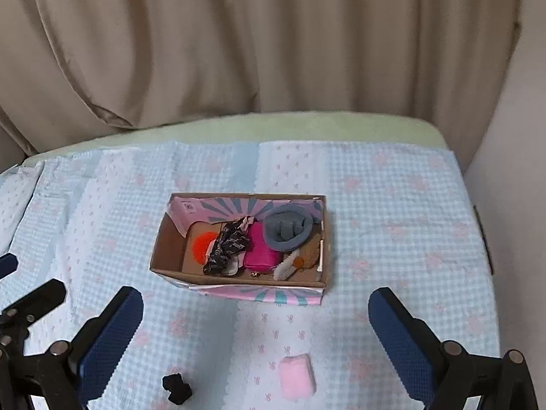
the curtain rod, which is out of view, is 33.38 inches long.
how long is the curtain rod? the curtain rod is 33.38 inches long.
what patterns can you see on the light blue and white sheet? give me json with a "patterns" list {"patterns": ["checks", "small printed motifs"]}
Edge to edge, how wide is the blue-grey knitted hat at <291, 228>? 9.5 cm.
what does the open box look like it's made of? it looks like it's made of cardboard.
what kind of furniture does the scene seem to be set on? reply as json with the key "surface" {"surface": "bed"}
